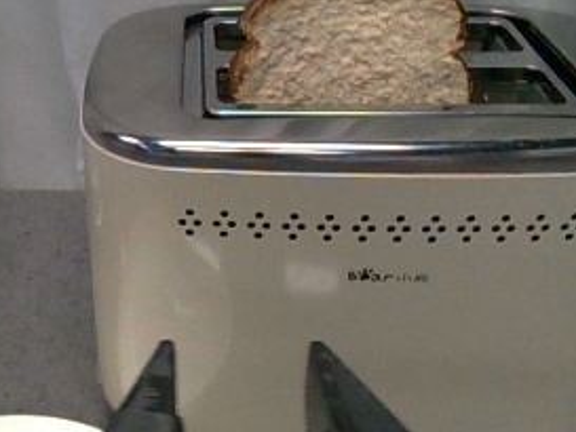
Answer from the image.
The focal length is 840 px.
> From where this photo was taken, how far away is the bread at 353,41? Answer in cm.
approx. 34.6 centimetres
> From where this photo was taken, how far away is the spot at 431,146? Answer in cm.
approx. 32.0 centimetres
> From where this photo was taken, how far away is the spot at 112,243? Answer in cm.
approx. 34.4 centimetres
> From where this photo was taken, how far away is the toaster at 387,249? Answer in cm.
approx. 33.8 centimetres
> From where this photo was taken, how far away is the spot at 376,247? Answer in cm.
approx. 33.7 centimetres
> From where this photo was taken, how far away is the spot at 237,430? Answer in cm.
approx. 39.5 centimetres
